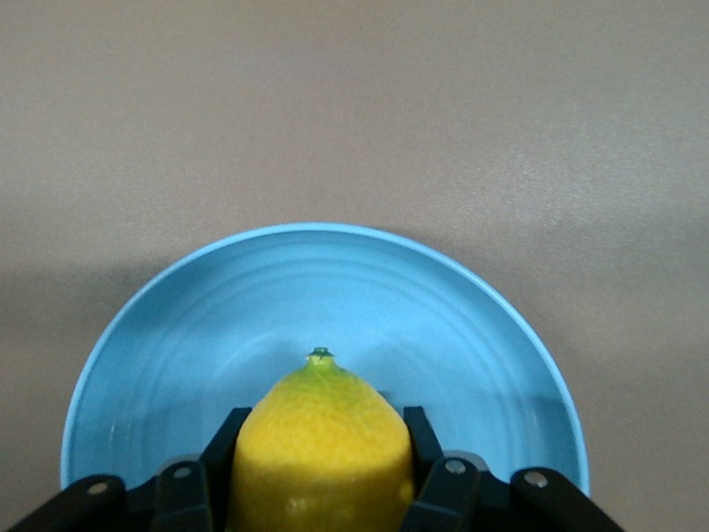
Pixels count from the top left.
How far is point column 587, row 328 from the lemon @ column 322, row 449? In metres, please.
Approximately 0.122m
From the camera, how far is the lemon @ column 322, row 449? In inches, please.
Approximately 4.5in
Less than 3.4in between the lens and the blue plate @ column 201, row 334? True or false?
False
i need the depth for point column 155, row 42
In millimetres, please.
Approximately 179mm
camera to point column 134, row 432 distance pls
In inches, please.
Approximately 6.7in
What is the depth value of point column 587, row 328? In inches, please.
Approximately 6.8in
